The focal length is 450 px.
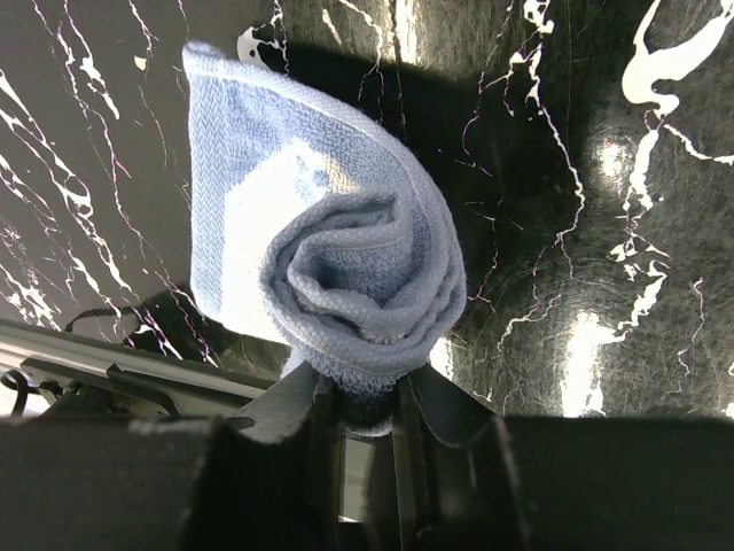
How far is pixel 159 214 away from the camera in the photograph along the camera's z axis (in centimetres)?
23.9

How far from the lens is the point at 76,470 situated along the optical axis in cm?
3.2

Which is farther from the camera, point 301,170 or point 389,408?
point 301,170

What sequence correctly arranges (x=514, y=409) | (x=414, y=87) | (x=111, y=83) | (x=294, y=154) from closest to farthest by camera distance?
(x=414, y=87) → (x=294, y=154) → (x=111, y=83) → (x=514, y=409)

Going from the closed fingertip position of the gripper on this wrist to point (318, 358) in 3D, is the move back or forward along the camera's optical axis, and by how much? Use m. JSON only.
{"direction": "back", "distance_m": 0.043}

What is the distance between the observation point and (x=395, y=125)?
16.0 cm

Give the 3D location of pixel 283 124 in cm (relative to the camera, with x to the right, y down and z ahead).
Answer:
(-3.2, -5.7, 16.5)

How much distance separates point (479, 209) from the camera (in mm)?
168

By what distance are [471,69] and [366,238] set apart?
0.069 m

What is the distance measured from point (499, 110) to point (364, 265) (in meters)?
0.074

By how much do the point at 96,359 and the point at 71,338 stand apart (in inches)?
1.11

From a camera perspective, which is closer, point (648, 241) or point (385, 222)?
point (385, 222)

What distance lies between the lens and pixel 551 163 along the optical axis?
5.82 inches

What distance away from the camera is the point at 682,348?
0.559ft

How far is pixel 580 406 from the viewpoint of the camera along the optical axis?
0.208 metres

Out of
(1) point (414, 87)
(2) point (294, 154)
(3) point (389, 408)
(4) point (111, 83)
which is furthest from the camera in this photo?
(4) point (111, 83)

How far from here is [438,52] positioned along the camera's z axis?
14.0 centimetres

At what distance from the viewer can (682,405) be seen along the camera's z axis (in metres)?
0.186

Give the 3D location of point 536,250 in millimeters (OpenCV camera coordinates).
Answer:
(62, -11, 169)

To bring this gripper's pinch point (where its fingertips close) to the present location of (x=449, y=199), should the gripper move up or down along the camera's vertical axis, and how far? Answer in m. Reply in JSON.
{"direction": "up", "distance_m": 0.050}

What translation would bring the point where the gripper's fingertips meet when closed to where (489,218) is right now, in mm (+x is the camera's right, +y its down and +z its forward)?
(46, -43, 19)

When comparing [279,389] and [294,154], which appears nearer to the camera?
[279,389]

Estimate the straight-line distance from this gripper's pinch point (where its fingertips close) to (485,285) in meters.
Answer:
0.065

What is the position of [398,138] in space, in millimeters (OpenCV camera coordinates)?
(10, -51, 163)

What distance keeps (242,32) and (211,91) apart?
2.4 cm

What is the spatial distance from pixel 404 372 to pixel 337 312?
22 millimetres
